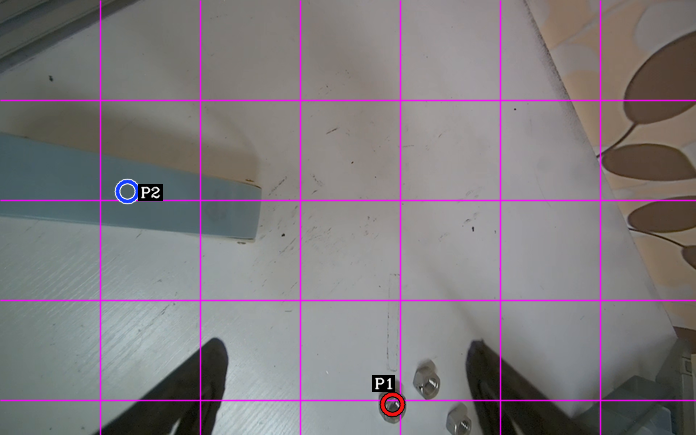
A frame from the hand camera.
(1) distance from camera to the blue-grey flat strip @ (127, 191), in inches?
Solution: 4.8 in
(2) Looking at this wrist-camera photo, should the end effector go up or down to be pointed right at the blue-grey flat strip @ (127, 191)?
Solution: up
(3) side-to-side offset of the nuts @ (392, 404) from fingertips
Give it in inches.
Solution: right 1.8 in
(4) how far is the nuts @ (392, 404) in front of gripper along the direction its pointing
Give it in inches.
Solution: 2.9 in
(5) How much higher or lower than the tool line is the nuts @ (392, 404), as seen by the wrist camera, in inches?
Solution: down 6.8 in
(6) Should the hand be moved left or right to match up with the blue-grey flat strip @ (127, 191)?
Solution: left
